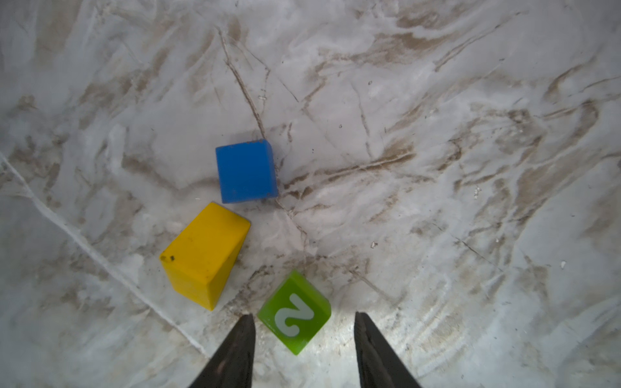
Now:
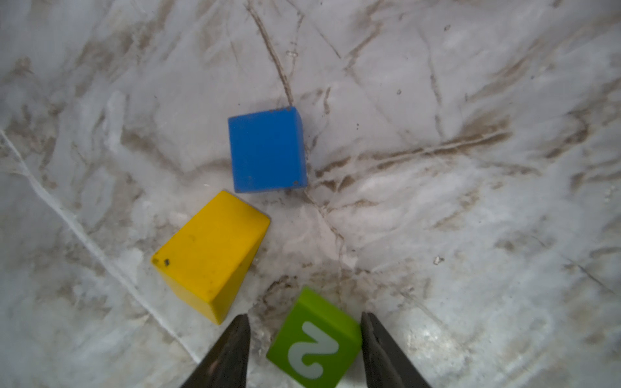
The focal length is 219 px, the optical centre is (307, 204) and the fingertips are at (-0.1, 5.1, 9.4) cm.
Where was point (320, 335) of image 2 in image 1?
[301, 305]
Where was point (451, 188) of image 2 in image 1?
[379, 193]
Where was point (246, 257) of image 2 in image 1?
[233, 251]
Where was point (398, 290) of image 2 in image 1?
[347, 269]
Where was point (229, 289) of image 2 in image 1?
[221, 276]
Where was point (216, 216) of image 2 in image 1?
[207, 222]
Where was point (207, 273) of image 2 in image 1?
[204, 264]
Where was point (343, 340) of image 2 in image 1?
[317, 309]
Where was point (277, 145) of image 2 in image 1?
[254, 167]
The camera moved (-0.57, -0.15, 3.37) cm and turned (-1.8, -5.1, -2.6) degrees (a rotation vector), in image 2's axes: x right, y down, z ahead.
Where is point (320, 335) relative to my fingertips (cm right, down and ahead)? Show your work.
Match in image 1: (301, 305)
Lens distortion: small
Without the rotation = (301, 305) rotated by (1.8, 5.1, 2.6) degrees = (316, 297)
Parallax in y = 297 - 335 = -38 px
Pixels from centre = 297 - 204 = 93 px
Depth = (focal length * move down - pixels from centre * move ahead) / parallax = (219 * (-0.15) - 93 * 3.37) / (-38) = (-32.85 - 313.41) / (-38) = -346.26 / (-38) = 9.1 cm
Right of the camera ≈ 0.5 cm
Down from the camera ≈ 5.1 cm
From the fingertips = (right, down, depth) - fingertips = (0.5, 5.1, 9.1) - (-0.1, 5.1, 9.4) = (0.6, 0.0, -0.3) cm
Between the fingers? yes
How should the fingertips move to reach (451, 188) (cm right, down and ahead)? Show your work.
Match in image 1: (379, 193)
Lens distortion: small
Without the rotation = (379, 193) rotated by (1.8, 5.1, 2.6) degrees = (402, 189)
Parallax in x = 402 - 451 = -49 px
Pixels from centre = 402 - 307 = 95 px
Depth = (focal length * move right - pixels from centre * move ahead) / parallax = (219 * (-0.57) - 95 * 3.37) / (-49) = (-124.83 - 320.15) / (-49) = -444.98 / (-49) = 9.1 cm
Right of the camera = (x - centre x) * depth / focal length = (451 - 307) * 9.1 / 219 = 6.0 cm
Down from the camera = (y - centre y) * depth / focal length = (188 - 204) * 9.1 / 219 = -0.7 cm
From the fingertips = (right, down, depth) - fingertips = (6.0, -0.7, 9.1) - (-0.1, 5.1, 9.4) = (6.1, -5.8, -0.3) cm
Between the fingers? no
